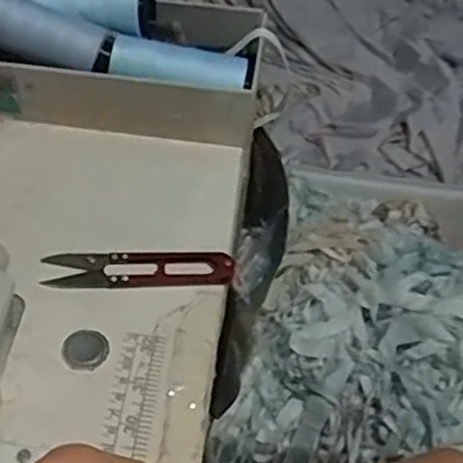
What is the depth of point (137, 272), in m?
0.438
